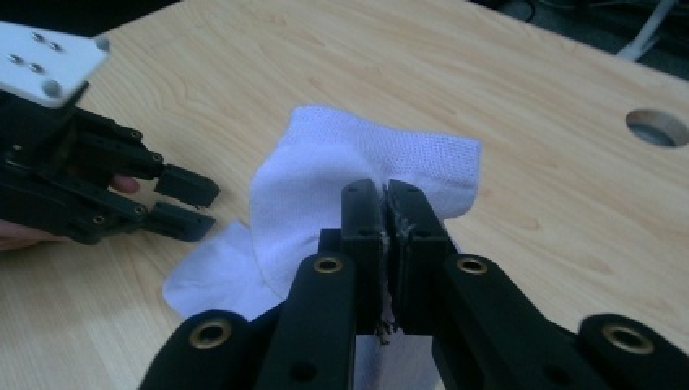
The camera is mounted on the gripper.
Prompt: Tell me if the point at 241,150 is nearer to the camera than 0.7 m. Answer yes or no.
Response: yes

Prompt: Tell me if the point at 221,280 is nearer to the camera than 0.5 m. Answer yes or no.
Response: yes

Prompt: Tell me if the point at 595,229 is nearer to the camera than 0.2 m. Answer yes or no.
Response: no

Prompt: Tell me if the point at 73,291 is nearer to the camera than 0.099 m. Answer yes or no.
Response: no

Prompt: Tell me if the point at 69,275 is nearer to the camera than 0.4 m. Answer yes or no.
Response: yes

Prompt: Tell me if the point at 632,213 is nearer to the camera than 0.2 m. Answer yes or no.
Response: no

